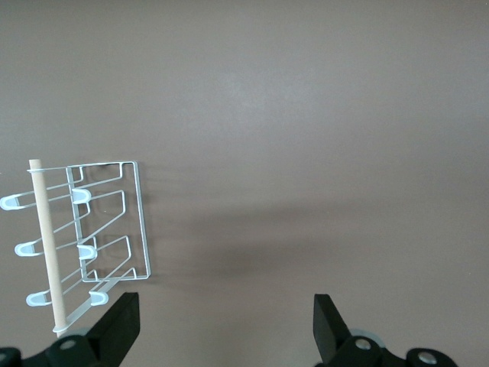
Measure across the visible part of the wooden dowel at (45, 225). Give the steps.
True size ≈ 23.2 cm
Edges: (35, 160), (61, 327)
Apparent size = √((61 - 35)² + (327 - 160)²) = 169 px
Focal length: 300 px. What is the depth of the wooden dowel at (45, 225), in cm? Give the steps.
Distance = focal length × true size / apparent size = 300 × 23.2 / 169 = 41.2 cm
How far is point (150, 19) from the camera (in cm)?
51.2
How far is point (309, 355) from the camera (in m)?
0.588
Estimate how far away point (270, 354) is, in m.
0.591
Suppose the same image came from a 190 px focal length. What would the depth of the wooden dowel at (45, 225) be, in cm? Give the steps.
Distance = focal length × true size / apparent size = 190 × 23.2 / 169 = 26.1 cm
